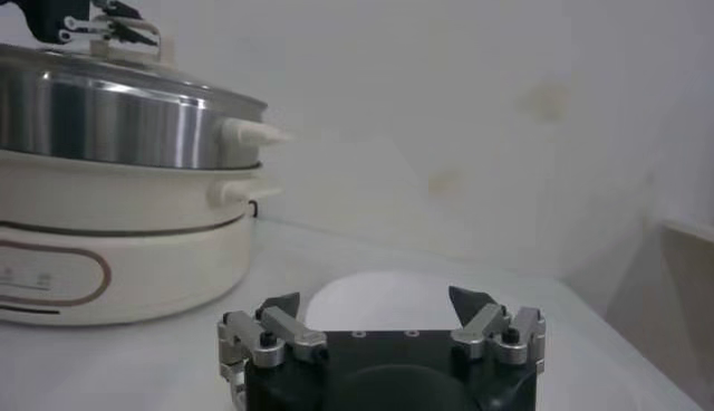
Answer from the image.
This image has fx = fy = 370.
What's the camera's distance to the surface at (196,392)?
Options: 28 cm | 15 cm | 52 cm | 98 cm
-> 28 cm
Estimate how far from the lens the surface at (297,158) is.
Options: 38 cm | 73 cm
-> 73 cm
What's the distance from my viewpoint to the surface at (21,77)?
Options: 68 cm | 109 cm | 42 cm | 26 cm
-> 26 cm
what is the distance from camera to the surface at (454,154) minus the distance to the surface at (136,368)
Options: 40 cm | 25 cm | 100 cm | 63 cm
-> 40 cm
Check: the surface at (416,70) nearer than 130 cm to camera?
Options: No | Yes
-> Yes
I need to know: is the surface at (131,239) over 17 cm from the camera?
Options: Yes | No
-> Yes
